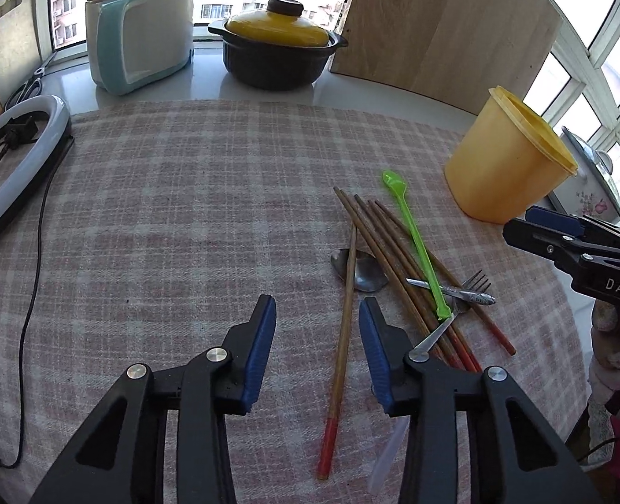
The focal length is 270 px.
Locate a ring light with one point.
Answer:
(2, 168)

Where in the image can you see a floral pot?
[588, 186]

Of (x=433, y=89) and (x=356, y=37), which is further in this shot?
(x=433, y=89)

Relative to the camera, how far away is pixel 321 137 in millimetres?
288

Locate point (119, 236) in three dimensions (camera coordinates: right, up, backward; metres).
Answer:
(-0.151, 0.010, -0.177)

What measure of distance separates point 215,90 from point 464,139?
0.32m

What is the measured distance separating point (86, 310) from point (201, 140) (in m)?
0.19

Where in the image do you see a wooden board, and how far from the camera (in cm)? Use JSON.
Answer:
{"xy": [438, 27], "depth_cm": 32.6}

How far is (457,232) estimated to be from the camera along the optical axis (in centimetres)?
27.5

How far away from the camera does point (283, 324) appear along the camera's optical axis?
18.5 cm

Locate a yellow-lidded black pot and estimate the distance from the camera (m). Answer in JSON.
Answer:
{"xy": [275, 45], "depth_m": 0.243}

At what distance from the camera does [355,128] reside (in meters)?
0.32

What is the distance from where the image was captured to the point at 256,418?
0.15m

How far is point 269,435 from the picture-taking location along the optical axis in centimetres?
14.5

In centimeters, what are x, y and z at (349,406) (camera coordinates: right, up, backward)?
(2.7, -10.8, -16.6)

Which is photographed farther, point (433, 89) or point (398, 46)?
point (433, 89)

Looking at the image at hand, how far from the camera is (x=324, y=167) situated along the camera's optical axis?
0.873 ft

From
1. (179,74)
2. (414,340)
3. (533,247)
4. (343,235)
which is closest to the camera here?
(533,247)

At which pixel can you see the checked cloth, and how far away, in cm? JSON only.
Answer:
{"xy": [182, 204], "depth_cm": 20.6}

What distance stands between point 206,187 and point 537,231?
25.5cm

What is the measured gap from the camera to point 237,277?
191mm

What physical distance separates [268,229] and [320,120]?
0.568 feet

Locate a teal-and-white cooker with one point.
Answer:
(138, 32)
